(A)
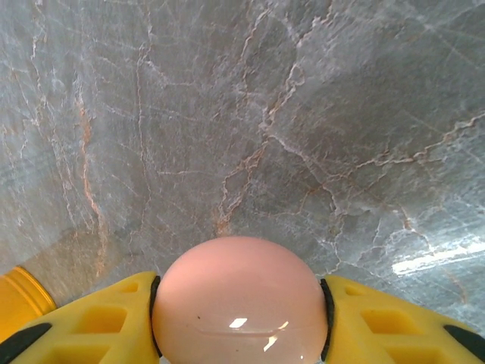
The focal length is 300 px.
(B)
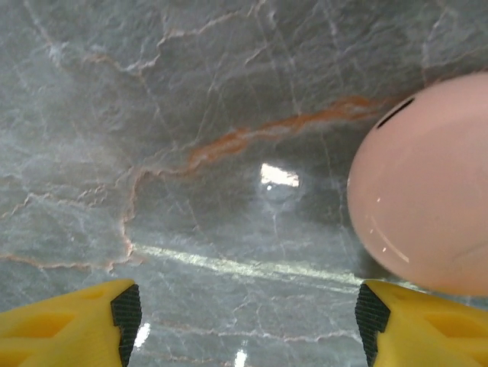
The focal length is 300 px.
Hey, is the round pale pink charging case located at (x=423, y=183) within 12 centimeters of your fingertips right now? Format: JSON {"result": true}
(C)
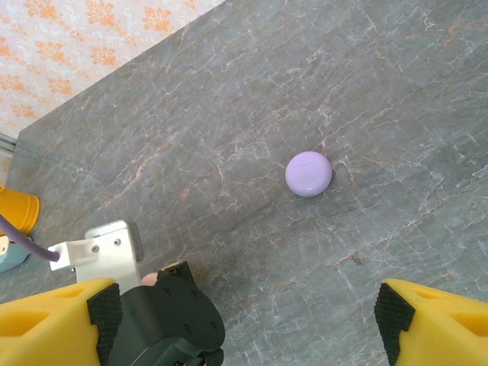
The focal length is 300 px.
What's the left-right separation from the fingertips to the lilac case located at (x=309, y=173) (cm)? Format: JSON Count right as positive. {"right_cm": 6.3}
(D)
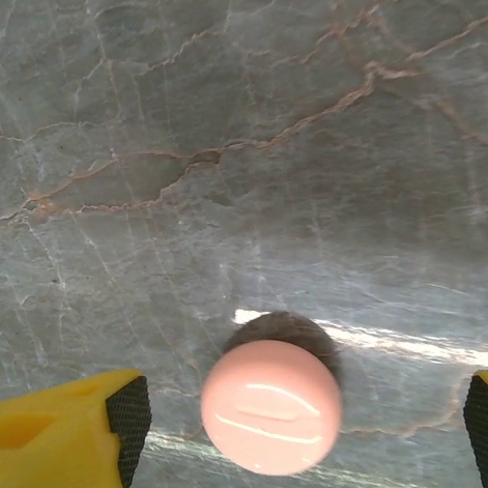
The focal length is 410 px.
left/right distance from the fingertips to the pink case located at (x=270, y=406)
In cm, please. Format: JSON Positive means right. {"right_cm": -1.2}
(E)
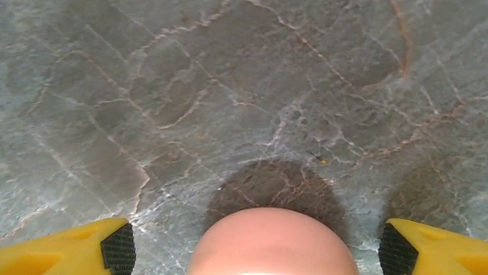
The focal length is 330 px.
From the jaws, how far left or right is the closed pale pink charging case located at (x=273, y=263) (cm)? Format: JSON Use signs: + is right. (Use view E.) {"right_cm": 0.4}
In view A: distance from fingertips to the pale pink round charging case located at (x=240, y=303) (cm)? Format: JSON {"result_cm": 1.9}
